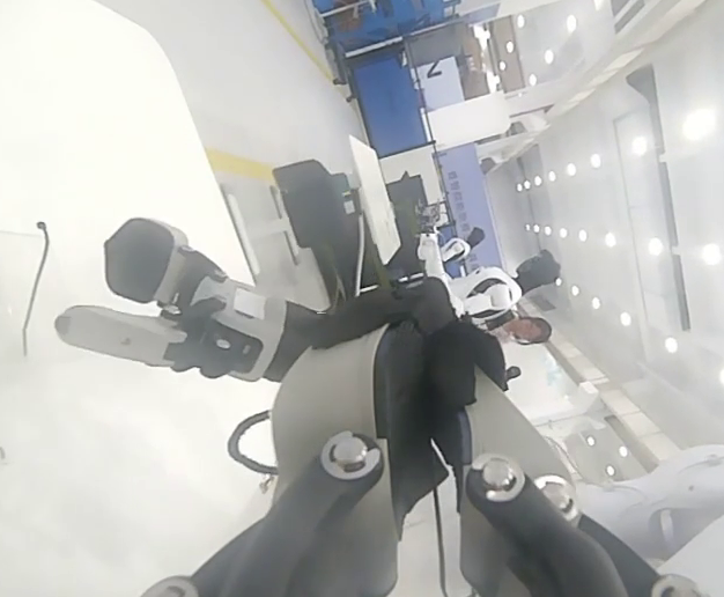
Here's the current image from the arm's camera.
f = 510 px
Ranking pixel (85,185) and pixel (38,446) by depth, the farther comes out as pixel (85,185).
The distance between the lens and pixel (600,444) is 5.9 m.
Measured point to point, pixel (600,444) and pixel (640,371) are 1.3 m apart.
Of pixel (674,206) and pixel (359,422), nearest the camera position is pixel (359,422).
From the lens, pixel (607,34) is about 6.1 m away.
From the lens, pixel (640,371) is about 6.5 m away.
Straight-line distance, pixel (607,34) to pixel (85,185): 7.1 m.
Pixel (674,206) and pixel (38,446) are 6.7 m apart.
